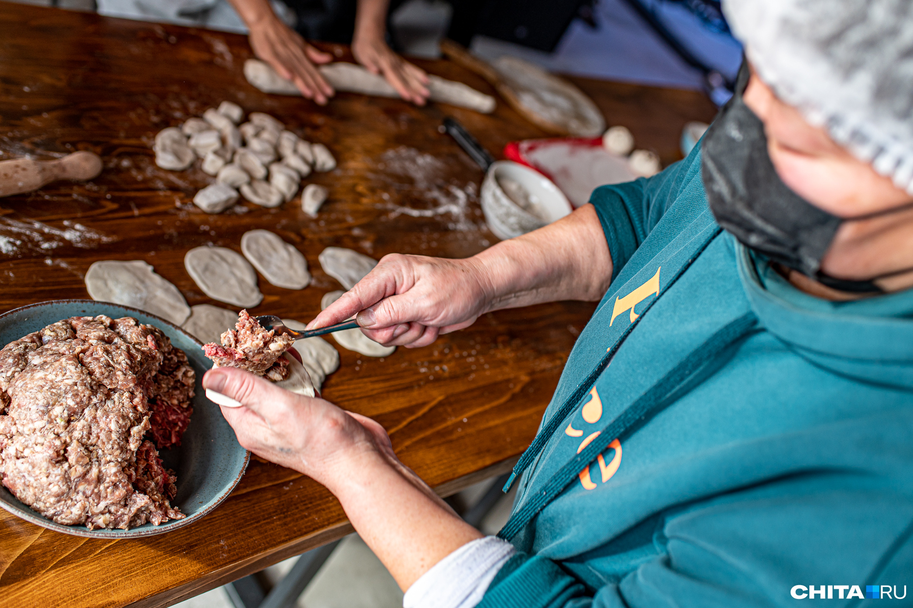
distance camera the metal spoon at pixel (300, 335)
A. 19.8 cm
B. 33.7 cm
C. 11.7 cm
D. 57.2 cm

D

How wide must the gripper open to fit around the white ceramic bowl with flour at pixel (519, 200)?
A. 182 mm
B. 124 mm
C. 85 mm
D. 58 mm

B

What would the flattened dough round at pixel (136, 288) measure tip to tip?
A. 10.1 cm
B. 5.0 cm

A

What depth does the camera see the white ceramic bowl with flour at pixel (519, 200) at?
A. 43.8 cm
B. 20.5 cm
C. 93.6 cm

C

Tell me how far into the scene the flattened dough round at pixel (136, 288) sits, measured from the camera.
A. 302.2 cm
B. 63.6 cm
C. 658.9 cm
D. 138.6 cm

B

